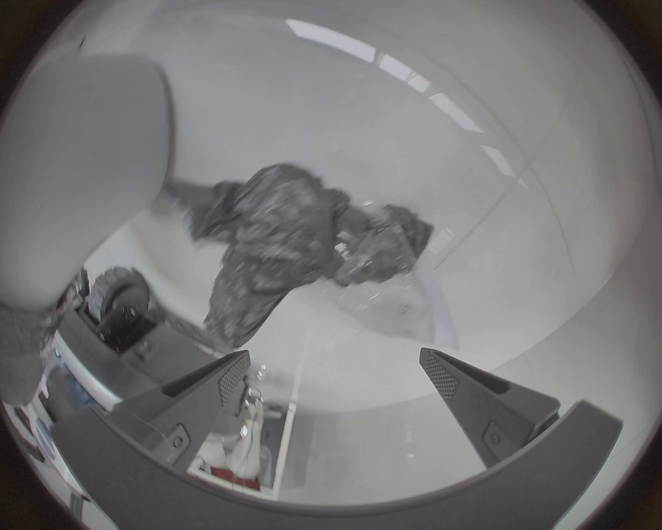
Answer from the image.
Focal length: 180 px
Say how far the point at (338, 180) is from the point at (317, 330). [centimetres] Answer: 22.0
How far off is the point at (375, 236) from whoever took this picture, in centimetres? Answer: 10.5
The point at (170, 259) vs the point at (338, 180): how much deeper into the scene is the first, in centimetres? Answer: 7.8
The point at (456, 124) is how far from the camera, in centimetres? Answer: 9.1
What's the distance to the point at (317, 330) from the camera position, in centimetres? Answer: 27.2
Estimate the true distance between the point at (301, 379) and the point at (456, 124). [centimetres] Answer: 61.8
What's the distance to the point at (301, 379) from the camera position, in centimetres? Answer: 47.9
